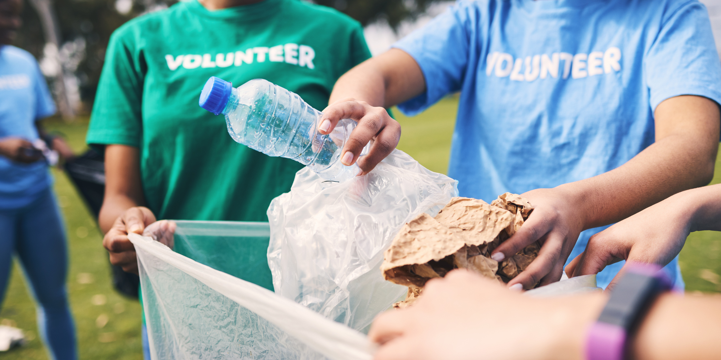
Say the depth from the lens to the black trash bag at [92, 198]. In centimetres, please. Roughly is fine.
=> Estimated at 111 cm.
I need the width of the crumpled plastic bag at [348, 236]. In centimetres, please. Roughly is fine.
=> Around 22 cm across.
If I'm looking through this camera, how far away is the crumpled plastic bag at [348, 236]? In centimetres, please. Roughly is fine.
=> Its depth is about 58 cm.
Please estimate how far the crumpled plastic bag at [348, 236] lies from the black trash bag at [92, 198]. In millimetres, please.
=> Looks like 778 mm.
